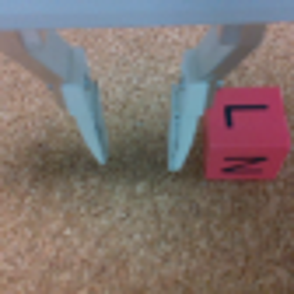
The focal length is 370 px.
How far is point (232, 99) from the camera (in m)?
0.17
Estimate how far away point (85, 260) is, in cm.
17.2
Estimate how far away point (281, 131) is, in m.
0.16
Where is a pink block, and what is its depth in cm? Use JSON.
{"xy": [246, 134], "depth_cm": 16.2}
